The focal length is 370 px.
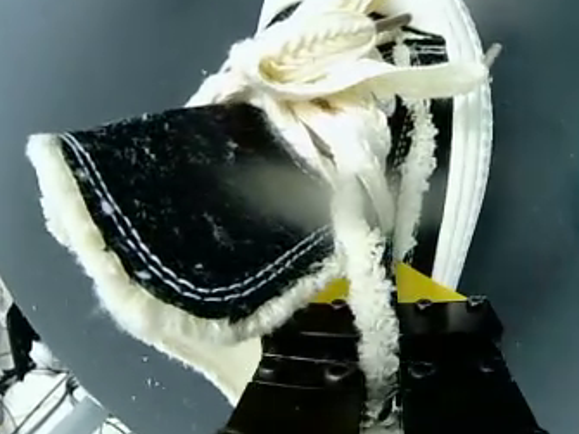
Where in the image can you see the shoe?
[467, 130]

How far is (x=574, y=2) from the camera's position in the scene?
0.14 m

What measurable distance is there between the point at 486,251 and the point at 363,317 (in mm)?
145

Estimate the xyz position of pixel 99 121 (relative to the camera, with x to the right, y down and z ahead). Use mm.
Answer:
(-136, -56, 225)

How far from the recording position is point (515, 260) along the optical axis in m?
0.19

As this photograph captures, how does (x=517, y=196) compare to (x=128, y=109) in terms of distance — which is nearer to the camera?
(x=517, y=196)

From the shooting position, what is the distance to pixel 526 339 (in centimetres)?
20.3

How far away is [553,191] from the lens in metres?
0.18

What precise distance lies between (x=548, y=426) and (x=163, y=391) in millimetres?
318

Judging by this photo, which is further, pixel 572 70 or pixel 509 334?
pixel 509 334

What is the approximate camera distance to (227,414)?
0.26 meters

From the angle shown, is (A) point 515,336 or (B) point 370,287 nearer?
(B) point 370,287

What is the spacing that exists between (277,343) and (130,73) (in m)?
0.20

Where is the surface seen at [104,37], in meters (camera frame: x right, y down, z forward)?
(-0.138, -0.112, 0.211)

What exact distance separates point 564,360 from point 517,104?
196mm

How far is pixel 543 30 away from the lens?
0.15m

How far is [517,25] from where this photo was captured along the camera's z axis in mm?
158

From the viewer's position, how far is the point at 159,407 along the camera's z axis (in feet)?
0.91
